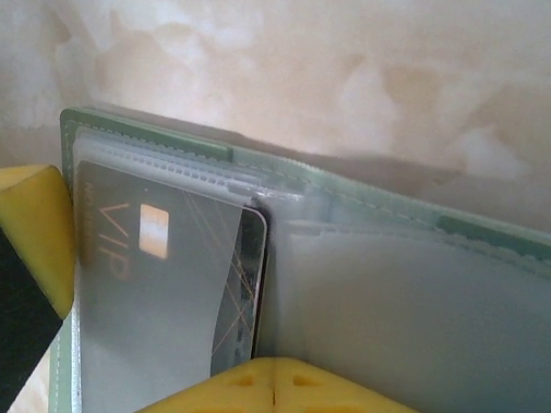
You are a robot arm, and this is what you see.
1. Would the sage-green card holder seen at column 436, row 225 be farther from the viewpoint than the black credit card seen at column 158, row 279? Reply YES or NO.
NO
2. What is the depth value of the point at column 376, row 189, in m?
about 0.076 m
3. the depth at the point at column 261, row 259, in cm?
about 8.9 cm
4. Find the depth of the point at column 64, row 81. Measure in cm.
about 11.7 cm
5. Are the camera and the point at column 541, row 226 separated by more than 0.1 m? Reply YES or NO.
NO
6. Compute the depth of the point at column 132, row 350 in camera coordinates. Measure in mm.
about 112 mm
